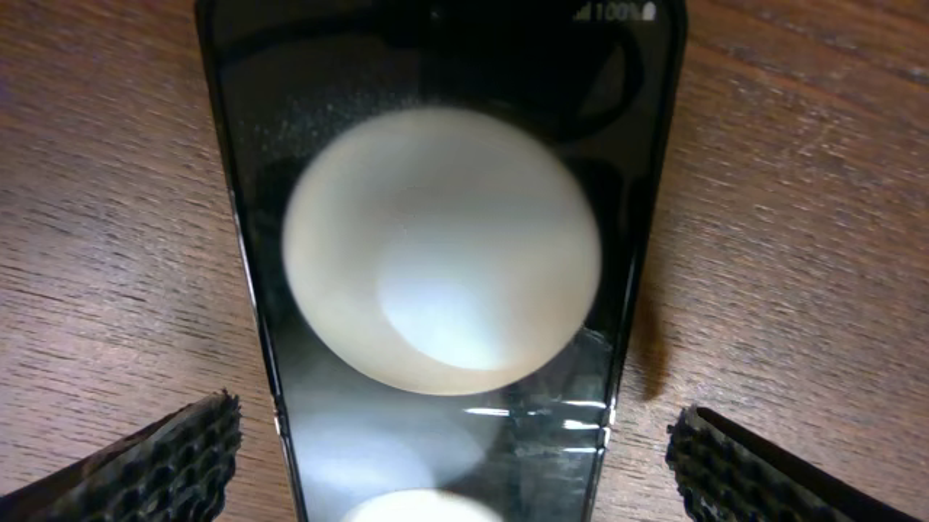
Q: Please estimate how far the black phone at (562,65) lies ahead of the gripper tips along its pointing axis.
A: 0.8 centimeters
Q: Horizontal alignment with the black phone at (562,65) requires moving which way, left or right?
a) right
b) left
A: a
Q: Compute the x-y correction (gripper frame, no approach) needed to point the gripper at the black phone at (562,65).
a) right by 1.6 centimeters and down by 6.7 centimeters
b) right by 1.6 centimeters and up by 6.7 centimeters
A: b
